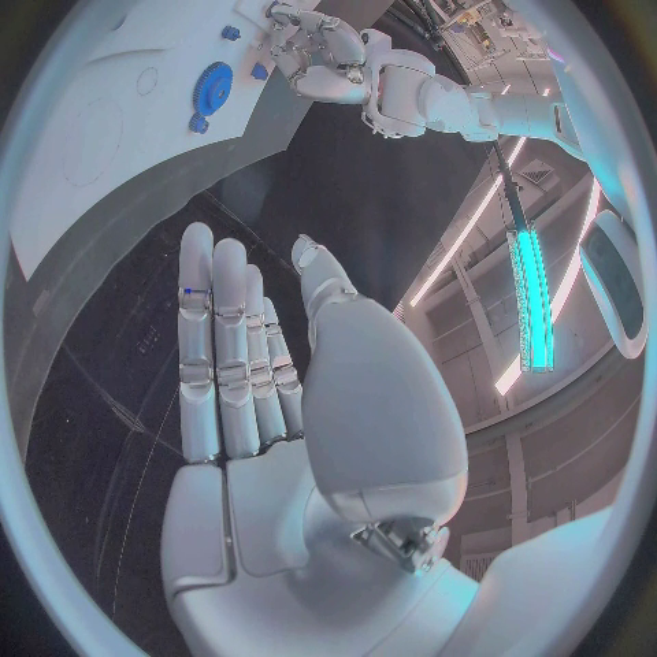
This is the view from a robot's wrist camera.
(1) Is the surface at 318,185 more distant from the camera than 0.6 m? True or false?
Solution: True
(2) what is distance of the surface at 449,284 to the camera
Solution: Approx. 2.757 m
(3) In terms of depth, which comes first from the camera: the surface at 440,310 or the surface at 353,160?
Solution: The surface at 353,160
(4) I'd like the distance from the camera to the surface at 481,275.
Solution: Approx. 2.233 m
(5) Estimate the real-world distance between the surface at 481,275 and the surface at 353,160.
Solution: Approx. 2.675 m
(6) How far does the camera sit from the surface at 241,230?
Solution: Approx. 0.859 m
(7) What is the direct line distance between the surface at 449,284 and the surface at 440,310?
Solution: Approx. 0.473 m
